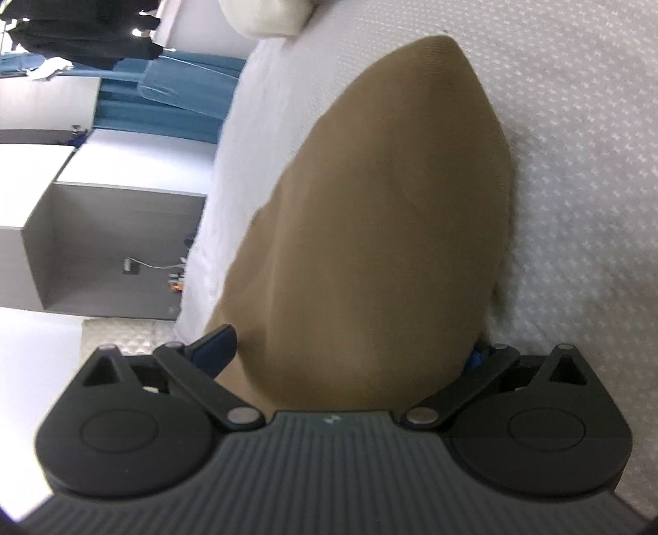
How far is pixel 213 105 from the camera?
1.346 m

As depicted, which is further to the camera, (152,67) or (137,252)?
(137,252)

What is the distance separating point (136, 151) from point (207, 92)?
66.7 centimetres

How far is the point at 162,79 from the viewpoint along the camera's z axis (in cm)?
118.2

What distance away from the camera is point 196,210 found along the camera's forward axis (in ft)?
5.025

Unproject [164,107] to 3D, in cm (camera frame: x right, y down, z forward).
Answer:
(-121.9, -113.2, 176.3)

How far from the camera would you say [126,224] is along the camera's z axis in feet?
4.544

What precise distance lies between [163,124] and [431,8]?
7.560ft

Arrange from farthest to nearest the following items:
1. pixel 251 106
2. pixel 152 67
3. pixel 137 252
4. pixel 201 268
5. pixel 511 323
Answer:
pixel 137 252
pixel 152 67
pixel 201 268
pixel 251 106
pixel 511 323

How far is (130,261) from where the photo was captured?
1467mm

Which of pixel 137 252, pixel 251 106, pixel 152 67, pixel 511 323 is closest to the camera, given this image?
pixel 511 323

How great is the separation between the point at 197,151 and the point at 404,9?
2.031 meters

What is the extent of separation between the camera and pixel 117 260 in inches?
57.54

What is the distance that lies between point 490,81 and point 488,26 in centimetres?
3.9

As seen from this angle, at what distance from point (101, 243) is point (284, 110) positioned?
160.4 cm

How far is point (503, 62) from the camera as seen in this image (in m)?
0.113

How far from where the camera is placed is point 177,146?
179.9 cm

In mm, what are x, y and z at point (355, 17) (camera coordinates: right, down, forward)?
(21, -229, 217)

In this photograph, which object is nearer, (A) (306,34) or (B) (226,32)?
(A) (306,34)

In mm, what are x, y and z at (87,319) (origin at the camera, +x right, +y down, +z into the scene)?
(-1220, 274, 1149)

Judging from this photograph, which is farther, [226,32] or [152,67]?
[226,32]

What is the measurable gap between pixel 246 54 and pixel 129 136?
3.343ft

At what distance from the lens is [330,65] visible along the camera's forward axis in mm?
252
